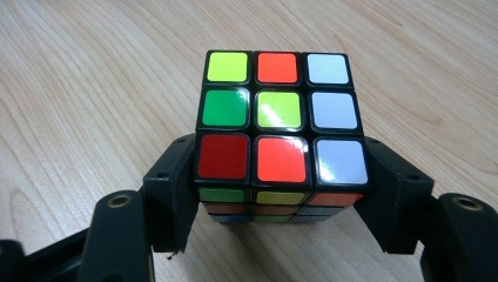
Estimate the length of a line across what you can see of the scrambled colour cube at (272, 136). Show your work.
Physical span ≈ 4.8 cm
Edges: (196, 136), (363, 136)
Span in the image = 363 − 196 = 167 px
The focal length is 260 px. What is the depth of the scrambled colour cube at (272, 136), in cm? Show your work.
Distance from the camera = focal length × physical span ÷ span in the image = 260 × 4.8 ÷ 167 = 7.5 cm
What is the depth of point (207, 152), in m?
0.070
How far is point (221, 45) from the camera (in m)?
0.184
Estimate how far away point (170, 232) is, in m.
0.064
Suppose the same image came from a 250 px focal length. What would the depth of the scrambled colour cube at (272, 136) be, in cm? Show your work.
Distance from the camera = focal length × physical span ÷ span in the image = 250 × 4.8 ÷ 167 = 7.2 cm
